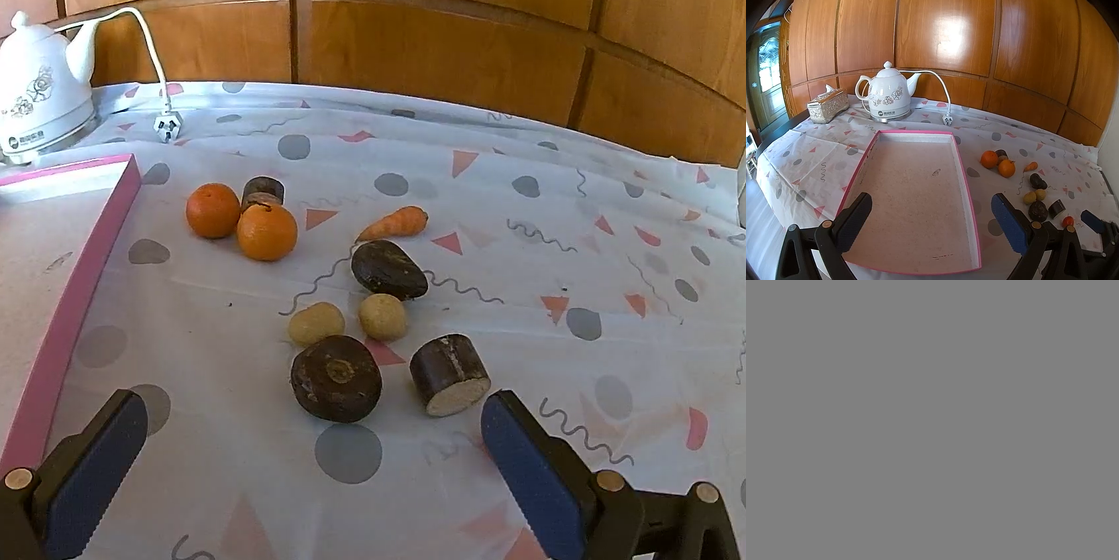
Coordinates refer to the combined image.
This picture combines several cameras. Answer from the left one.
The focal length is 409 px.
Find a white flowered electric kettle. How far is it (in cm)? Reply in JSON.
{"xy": [38, 94], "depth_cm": 37.3}
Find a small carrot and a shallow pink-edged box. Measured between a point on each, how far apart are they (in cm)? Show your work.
Small carrot: pixel (392, 223), depth ~ 29.5 cm
Shallow pink-edged box: pixel (103, 233), depth ~ 25.9 cm
Gap across the image ~ 20.4 cm
Depth gap = 29.5 - 25.9 = 3.6 cm
Distance = sqrt(gap across the image**2 + depth gap**2) = sqrt(20.4**2 + 3.6**2) = 20.7 cm
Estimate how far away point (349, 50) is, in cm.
45.9
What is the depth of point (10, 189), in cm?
32.1
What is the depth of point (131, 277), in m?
0.251
